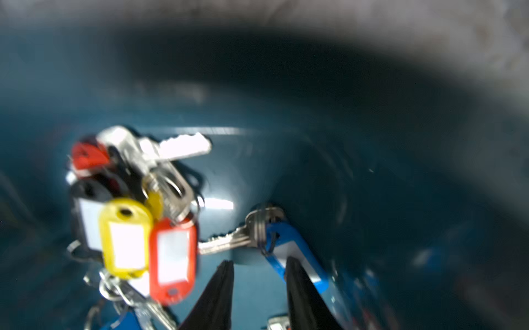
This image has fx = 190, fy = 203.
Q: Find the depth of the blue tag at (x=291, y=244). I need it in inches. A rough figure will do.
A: 3 inches
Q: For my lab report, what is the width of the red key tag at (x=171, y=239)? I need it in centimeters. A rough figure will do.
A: 2 centimeters
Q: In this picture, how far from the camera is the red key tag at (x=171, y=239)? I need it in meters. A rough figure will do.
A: 0.09 meters
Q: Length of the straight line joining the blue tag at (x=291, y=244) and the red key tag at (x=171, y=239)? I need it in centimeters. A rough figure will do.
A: 6 centimeters
